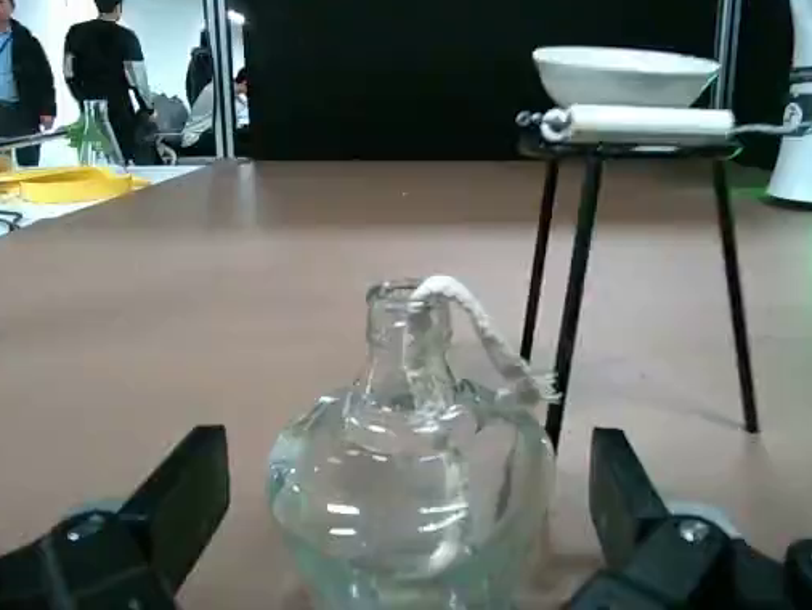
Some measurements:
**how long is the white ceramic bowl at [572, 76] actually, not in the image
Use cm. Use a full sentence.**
Judging from the image, the white ceramic bowl at [572, 76] is about 5.8 centimeters long.

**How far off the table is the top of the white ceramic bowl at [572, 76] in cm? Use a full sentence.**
Measured up from the table, the highest point of the white ceramic bowl at [572, 76] is at 15.7 centimeters.

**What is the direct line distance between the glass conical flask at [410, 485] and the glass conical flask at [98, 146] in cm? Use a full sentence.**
The straight-line distance between the glass conical flask at [410, 485] and the glass conical flask at [98, 146] is 120.7 centimeters.

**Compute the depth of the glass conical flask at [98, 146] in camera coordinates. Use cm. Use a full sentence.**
The glass conical flask at [98, 146] lies at roughly 115.5 centimeters from the camera.

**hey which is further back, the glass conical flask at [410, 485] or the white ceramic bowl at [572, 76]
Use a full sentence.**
Between the white ceramic bowl at [572, 76] and the glass conical flask at [410, 485], the one that lies farther from the camera is the white ceramic bowl.

